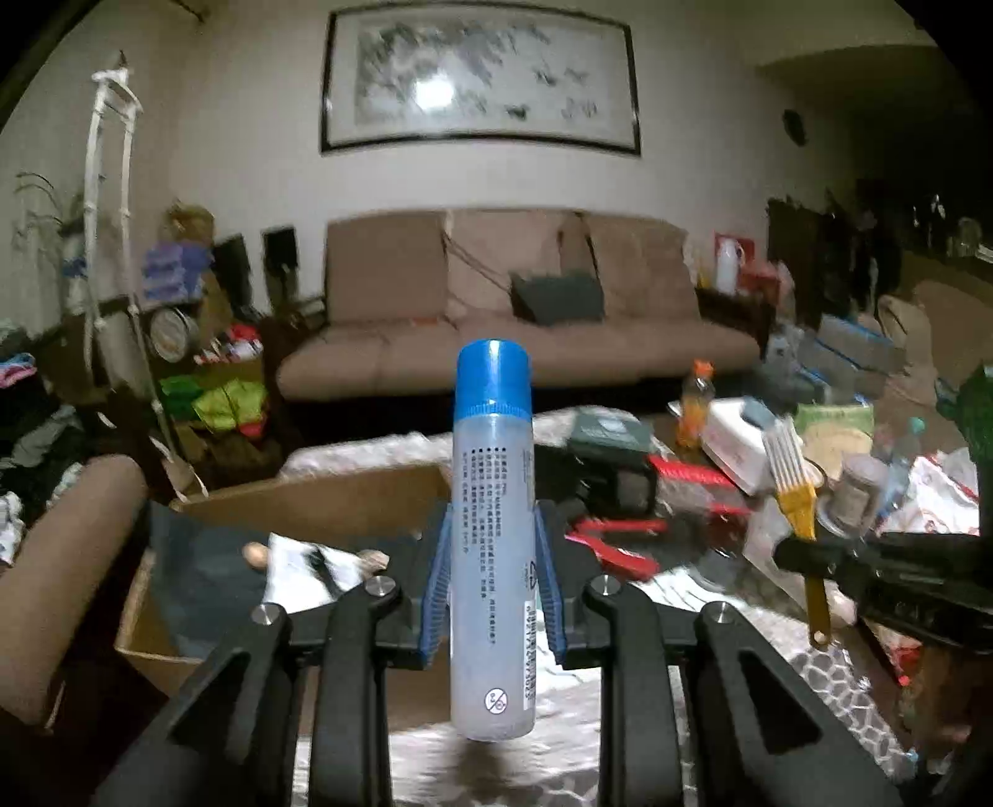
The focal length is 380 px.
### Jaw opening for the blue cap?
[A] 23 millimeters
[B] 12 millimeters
A

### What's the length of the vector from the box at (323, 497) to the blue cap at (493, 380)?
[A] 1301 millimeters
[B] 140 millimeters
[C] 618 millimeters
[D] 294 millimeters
D

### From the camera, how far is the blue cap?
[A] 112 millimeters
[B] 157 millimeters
A

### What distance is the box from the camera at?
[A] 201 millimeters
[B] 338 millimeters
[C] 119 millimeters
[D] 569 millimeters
B

